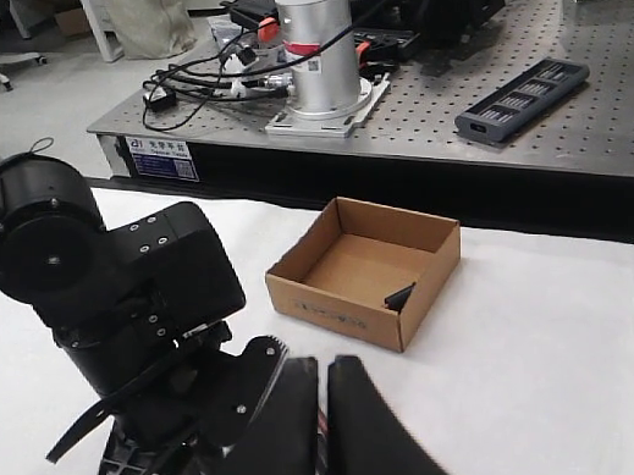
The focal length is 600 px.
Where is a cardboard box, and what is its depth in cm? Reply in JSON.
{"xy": [346, 309], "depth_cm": 55.0}
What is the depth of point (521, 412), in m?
0.482
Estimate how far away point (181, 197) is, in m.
0.847
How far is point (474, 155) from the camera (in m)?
0.684
